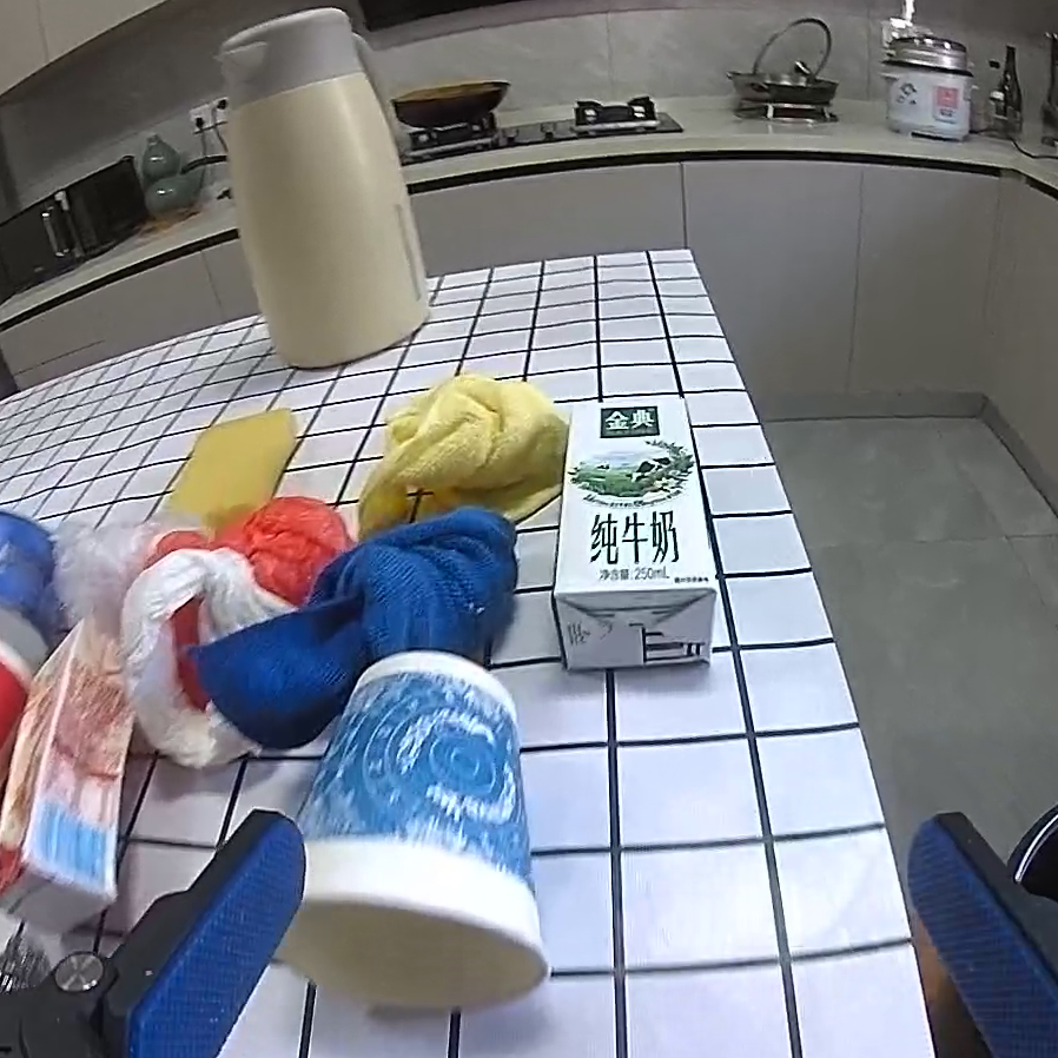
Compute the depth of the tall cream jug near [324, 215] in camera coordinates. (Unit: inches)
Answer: Roughly 15.8 inches.
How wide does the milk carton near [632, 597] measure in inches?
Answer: Roughly 2.0 inches.
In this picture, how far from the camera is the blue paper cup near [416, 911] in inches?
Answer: Roughly 5.4 inches.
